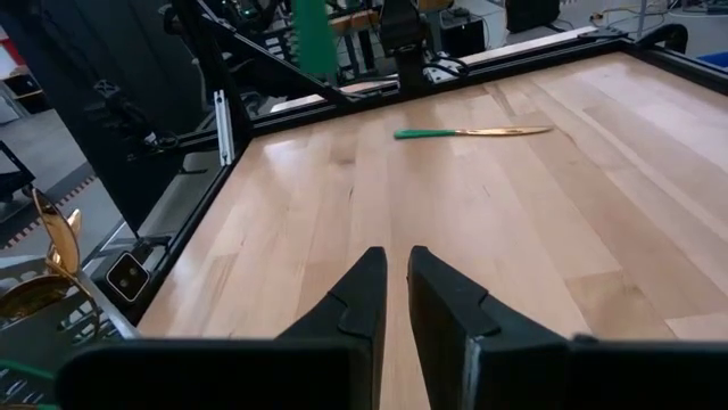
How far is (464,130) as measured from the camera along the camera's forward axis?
1.821 feet

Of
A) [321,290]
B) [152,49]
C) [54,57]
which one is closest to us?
[321,290]

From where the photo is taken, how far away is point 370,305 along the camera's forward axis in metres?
0.070

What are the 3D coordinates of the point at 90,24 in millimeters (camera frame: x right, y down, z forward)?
(-1807, -1190, 2432)

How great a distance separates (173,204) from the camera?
2559 millimetres

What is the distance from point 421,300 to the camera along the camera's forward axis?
3.54 inches

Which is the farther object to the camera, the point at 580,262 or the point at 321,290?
the point at 321,290

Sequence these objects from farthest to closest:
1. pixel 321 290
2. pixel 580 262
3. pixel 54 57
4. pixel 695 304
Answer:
pixel 54 57 > pixel 321 290 > pixel 580 262 > pixel 695 304

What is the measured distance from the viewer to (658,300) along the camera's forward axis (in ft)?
0.872

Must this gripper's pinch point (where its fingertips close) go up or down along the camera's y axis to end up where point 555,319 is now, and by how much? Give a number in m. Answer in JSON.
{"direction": "down", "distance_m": 0.067}

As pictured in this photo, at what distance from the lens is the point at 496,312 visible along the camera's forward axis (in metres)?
0.066

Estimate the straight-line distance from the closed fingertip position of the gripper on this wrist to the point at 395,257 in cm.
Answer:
26.6

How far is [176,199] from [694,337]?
9.220 feet

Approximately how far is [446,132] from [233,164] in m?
0.389

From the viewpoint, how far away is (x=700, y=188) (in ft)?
1.122

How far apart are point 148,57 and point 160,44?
201 millimetres

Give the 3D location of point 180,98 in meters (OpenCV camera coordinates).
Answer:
(-1.553, -0.898, 3.128)

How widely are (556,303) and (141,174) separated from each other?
2850mm

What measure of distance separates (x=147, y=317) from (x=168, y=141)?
0.528 meters

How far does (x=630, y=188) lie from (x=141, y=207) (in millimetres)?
2782

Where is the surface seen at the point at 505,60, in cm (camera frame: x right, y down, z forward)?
(27.1, -27.3, 70.1)

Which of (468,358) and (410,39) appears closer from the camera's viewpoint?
(468,358)

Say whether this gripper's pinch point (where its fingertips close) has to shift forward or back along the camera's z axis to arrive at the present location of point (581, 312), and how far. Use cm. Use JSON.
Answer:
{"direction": "forward", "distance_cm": 16.4}

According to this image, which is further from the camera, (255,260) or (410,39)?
(410,39)

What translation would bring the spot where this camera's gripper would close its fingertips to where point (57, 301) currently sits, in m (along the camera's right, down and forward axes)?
(-0.207, 0.044, 0.126)

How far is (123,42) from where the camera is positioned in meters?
2.652

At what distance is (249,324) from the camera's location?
0.350m
